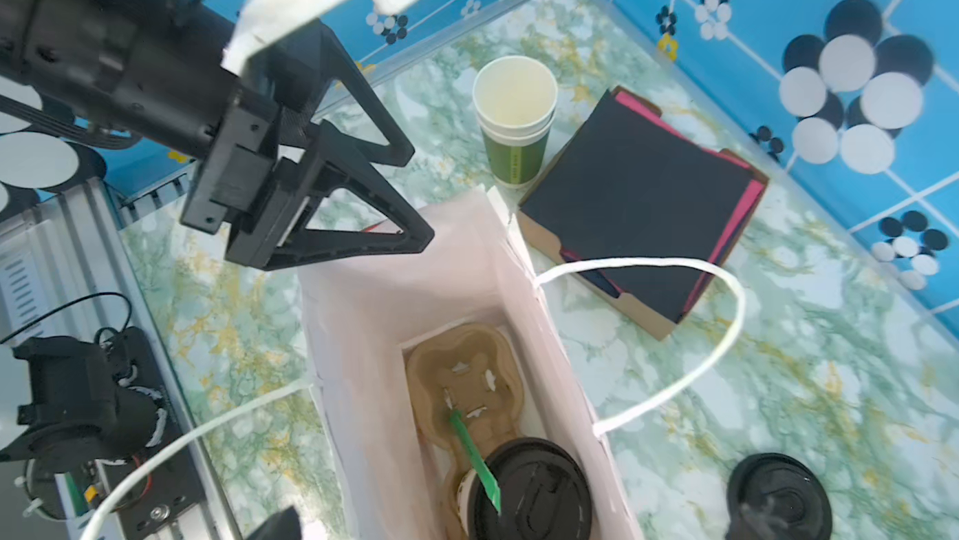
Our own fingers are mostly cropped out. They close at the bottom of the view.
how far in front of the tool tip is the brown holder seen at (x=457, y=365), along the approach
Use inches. Close to 12.7 inches.
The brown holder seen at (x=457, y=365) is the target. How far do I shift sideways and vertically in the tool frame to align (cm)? The gripper should go 4.6 centimeters to the left and 19.9 centimeters down.
